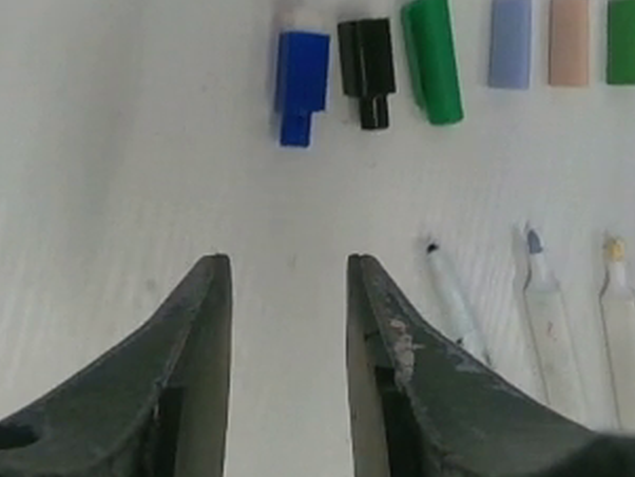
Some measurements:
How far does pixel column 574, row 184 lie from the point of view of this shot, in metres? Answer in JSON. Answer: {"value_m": 0.287}
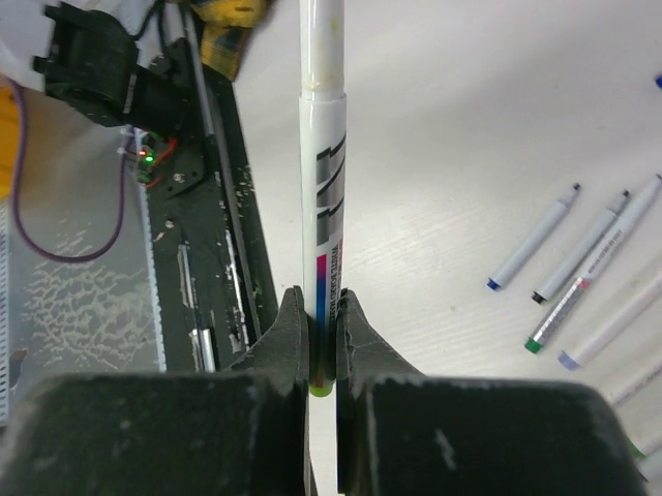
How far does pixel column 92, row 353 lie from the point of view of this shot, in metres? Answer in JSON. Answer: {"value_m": 0.494}
